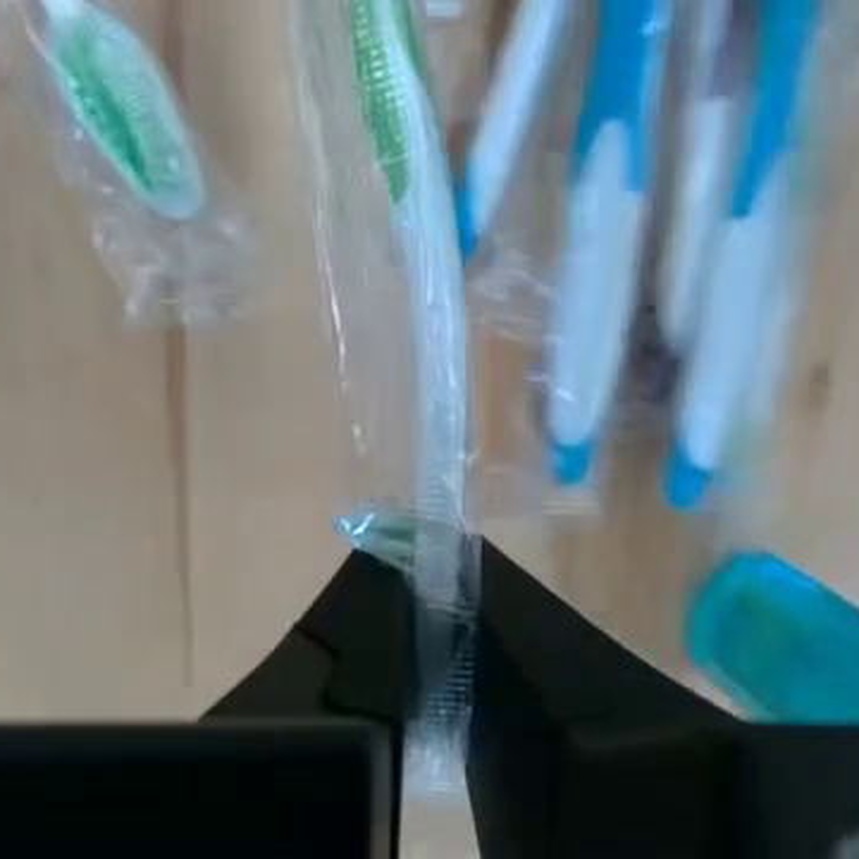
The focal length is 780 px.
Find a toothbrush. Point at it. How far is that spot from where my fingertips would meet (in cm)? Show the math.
Where the fingertips would meet: at (426, 563), depth ≈ 10.9 cm
Toothbrush: at (103, 68), depth ≈ 12.1 cm
Ahead = object depth - fingertip depth = 12.1 - 10.9 = 1.2 cm
Right of the fingertips ≈ -4.9 cm
Down from the fingertips ≈ -7.6 cm
Total distance = √(ahead² + right² + down²) = √(1.2² + (-4.9)² + (-7.6)²) = 9.1 cm
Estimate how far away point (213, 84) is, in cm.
12.7
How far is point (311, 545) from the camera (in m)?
0.16
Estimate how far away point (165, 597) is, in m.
0.15
